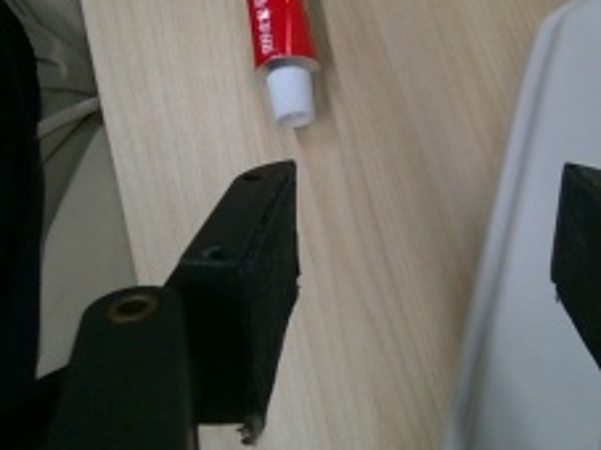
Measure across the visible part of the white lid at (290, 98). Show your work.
Actual span ≈ 1.9 cm
Opposite edges: (288, 66), (293, 124)
Span in pixels = √((293 - 288)² + (124 - 66)²) = 58 px
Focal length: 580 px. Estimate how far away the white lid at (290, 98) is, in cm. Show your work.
Depth = focal length · actual span / span in pixels = 580 · 1.9 / 58 = 19.0 cm
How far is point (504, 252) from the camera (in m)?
0.164
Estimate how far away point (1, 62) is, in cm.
29.4
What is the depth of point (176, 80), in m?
0.211
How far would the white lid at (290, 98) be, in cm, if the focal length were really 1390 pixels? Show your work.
Depth = focal length · actual span / span in pixels = 1390 · 1.9 / 58 = 45.5 cm
